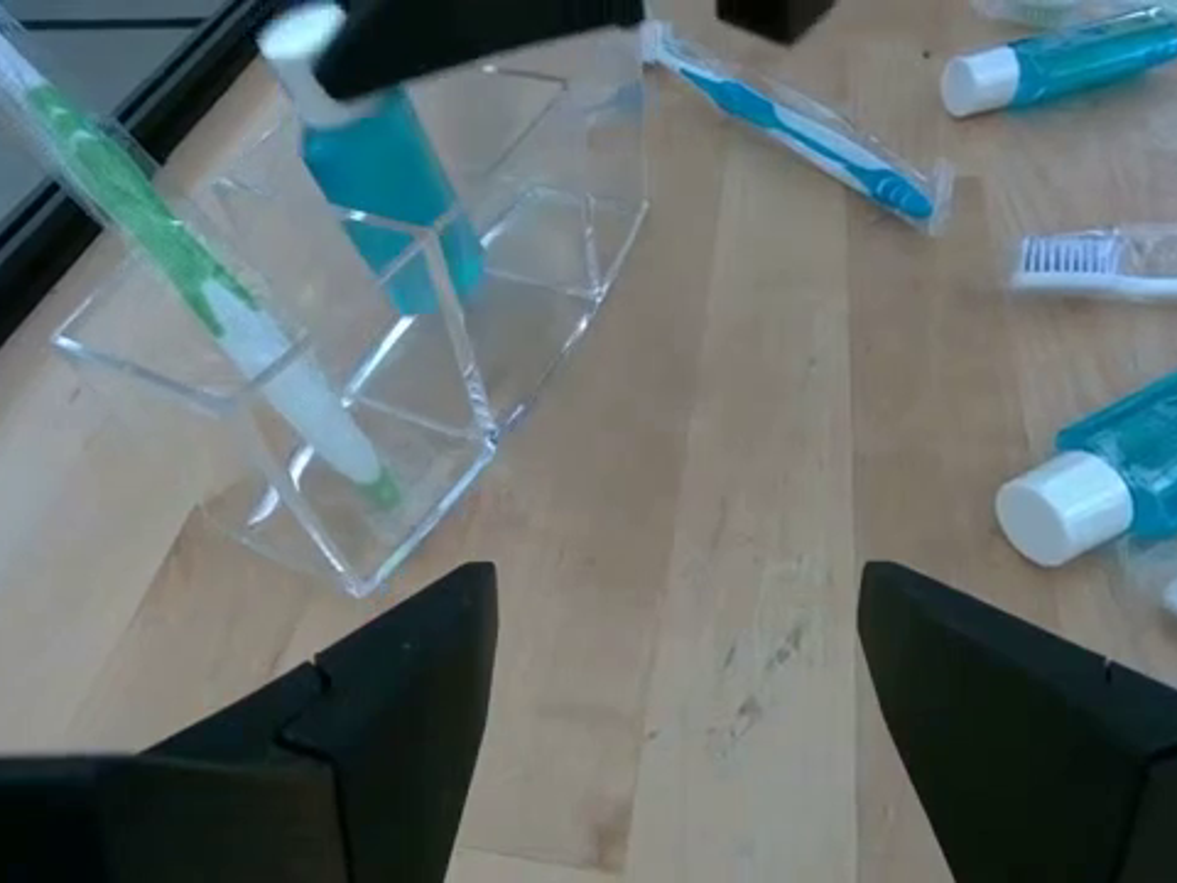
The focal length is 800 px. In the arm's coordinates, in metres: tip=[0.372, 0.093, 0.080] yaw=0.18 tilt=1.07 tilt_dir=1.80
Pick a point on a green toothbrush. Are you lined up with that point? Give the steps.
Green toothbrush: at (182, 246)
Where the gripper would land if it went straight down: (689, 790)
Offset right in the image ~ -0.106 m
Offset up in the image ~ 0.095 m
Image right, in the arm's axes = (cos(yaw), sin(yaw)) = (cos(0.18), sin(0.18)) = (0.984, 0.179)
Image up, in the arm's axes = (-sin(yaw), cos(yaw)) = (-0.179, 0.984)
Move = offset right * image right + offset up * image up = -0.106 * (0.984, 0.179) + 0.095 * (-0.179, 0.984) = (-0.121, 0.075) m
New position = tip + move = (0.372, 0.093) + (-0.121, 0.075) = (0.251, 0.168) m
Length of the move = sqrt((-0.121)**2 + 0.075**2) = 0.142 m
Lined up (within 0.02 m)? 0.142 >= 0.02, so no
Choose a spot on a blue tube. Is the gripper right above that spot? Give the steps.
Blue tube: at (381, 182)
Where the gripper would land if it went straight down: (689, 790)
Offset right in the image ~ -0.069 m
Offset up in the image ~ 0.131 m
Image right, in the arm's axes = (cos(yaw), sin(yaw)) = (cos(0.18), sin(0.18)) = (0.984, 0.179)
Image up, in the arm's axes = (-sin(yaw), cos(yaw)) = (-0.179, 0.984)
Move = offset right * image right + offset up * image up = -0.069 * (0.984, 0.179) + 0.131 * (-0.179, 0.984) = (-0.091, 0.117) m
New position = tip + move = (0.372, 0.093) + (-0.091, 0.117) = (0.281, 0.210) m
Length of the move = sqrt((-0.091)**2 + 0.117**2) = 0.148 m
Lined up (within 0.02 m)? 0.148 >= 0.02, so no
